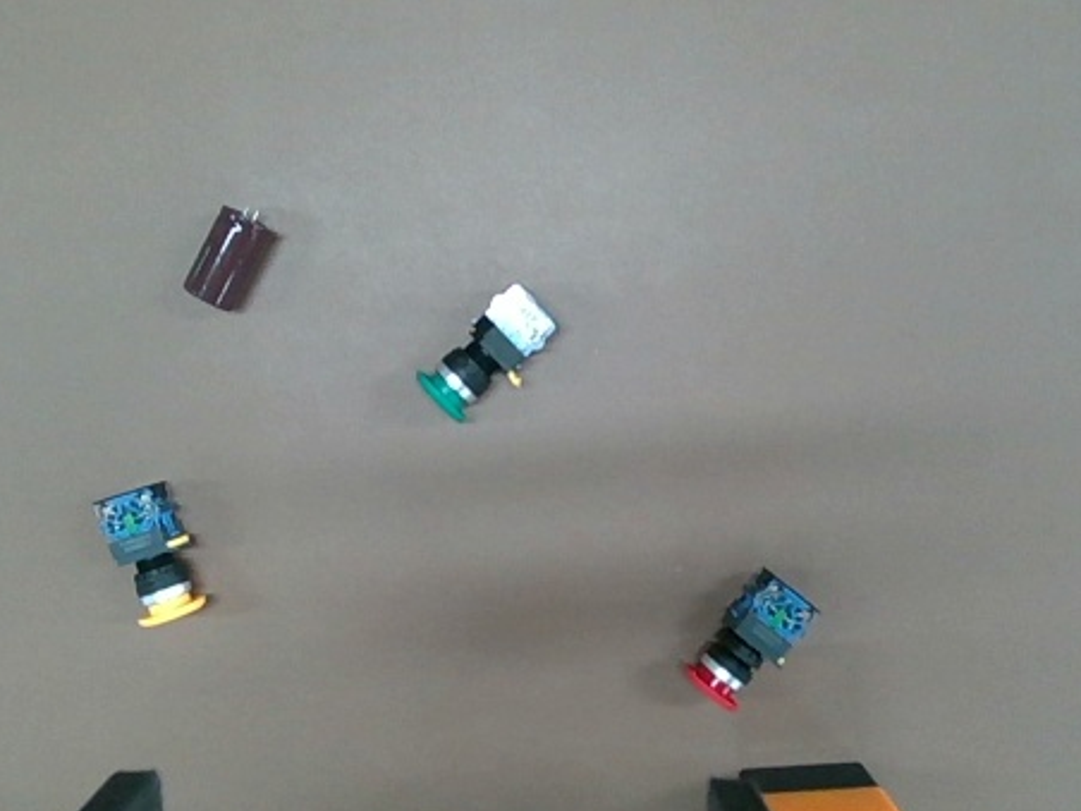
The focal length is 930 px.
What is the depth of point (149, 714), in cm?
56.9
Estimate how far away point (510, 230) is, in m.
0.515
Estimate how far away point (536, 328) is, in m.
0.498
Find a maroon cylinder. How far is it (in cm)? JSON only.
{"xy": [240, 242], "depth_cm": 49.8}
